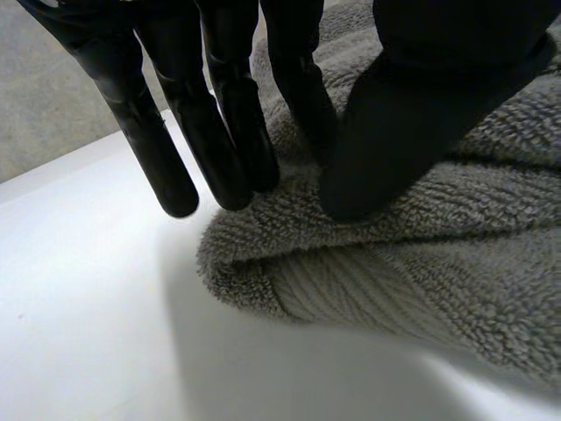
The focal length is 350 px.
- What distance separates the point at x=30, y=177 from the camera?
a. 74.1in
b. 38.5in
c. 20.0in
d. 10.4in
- c
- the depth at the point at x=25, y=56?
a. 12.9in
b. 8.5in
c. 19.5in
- c
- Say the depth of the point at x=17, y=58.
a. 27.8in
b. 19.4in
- b
